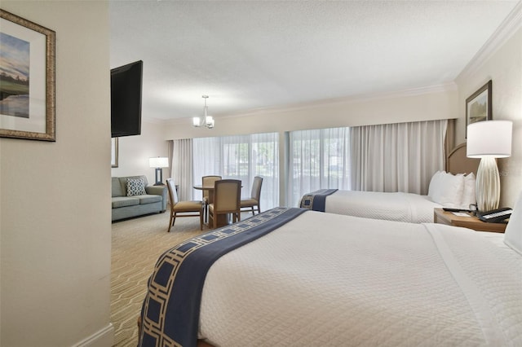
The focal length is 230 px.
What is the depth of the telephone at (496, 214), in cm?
196.2
